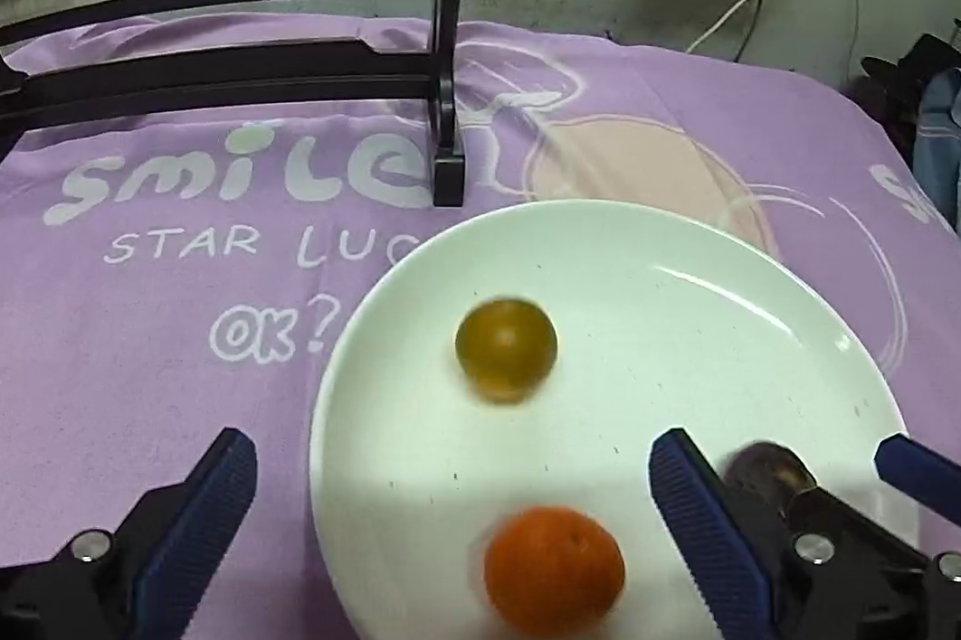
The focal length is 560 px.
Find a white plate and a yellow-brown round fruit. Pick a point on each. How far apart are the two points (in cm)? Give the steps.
White plate: at (679, 325), depth: about 25.0 cm
Yellow-brown round fruit: at (508, 338), depth: about 19.7 cm
Difference across the image: about 8.9 cm
Depth difference = 25.0 - 19.7 = 5.3 cm
Total distance = sqrt(difference across the image^2 + depth difference^2) = sqrt(8.9^2 + 5.3^2) = 10.4 cm
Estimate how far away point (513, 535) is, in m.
0.152
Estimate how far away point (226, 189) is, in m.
0.287
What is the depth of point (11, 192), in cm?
28.8
